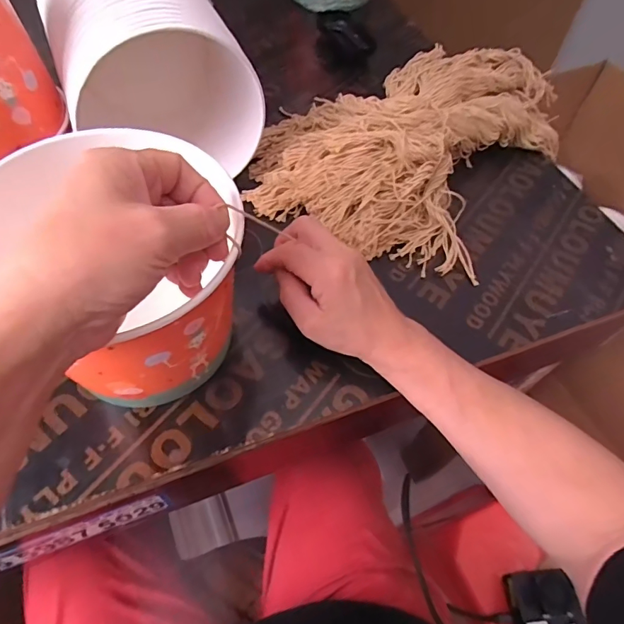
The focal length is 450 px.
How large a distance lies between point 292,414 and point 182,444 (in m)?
0.08

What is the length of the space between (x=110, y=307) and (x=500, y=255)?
0.38 metres

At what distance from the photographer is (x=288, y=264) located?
34.7cm

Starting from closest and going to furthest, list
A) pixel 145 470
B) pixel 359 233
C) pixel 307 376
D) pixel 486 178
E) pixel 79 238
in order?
1. pixel 79 238
2. pixel 145 470
3. pixel 307 376
4. pixel 359 233
5. pixel 486 178

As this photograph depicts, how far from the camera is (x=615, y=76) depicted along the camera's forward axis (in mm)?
1000

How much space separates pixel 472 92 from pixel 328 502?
491mm

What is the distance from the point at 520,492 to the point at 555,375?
516mm

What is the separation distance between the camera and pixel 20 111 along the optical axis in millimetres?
362

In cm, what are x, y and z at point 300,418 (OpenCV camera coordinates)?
(-0.9, 8.2, 34.4)

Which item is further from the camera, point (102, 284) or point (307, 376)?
point (307, 376)

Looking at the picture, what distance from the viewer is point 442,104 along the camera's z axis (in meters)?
0.49

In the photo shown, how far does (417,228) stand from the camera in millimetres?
449

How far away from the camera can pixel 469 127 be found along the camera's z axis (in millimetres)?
493

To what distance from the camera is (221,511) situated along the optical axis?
3.369ft

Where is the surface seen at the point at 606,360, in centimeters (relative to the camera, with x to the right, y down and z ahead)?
(43.7, 7.2, 66.5)

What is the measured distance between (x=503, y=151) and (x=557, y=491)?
0.40 m

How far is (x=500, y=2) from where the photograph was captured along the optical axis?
4.384 feet

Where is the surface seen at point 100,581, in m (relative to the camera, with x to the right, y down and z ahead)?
(-0.212, 0.271, 0.451)

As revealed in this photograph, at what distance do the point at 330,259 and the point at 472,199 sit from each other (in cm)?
25.3

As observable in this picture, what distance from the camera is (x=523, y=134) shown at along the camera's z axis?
528 millimetres

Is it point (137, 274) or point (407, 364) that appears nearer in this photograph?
point (137, 274)

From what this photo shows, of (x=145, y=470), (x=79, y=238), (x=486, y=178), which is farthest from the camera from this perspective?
(x=486, y=178)

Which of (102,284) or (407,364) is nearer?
(102,284)
